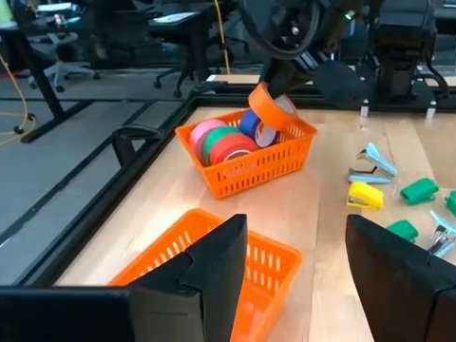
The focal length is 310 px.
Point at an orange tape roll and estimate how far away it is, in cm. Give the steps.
Position in the image: (275, 110)
Opposite edges: (254, 89), (290, 125)
Size in the image = sqrt((290 - 254)^2 + (125 - 89)^2) = 51 px
True size ≈ 6.1 cm
Distance = focal length * true size / size in the image = 310 * 6.1 / 51 = 37.1 cm
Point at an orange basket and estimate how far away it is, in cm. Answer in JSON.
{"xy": [274, 260], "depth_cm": 24.6}
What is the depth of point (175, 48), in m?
3.204
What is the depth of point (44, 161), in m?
2.052
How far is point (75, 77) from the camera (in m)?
3.465
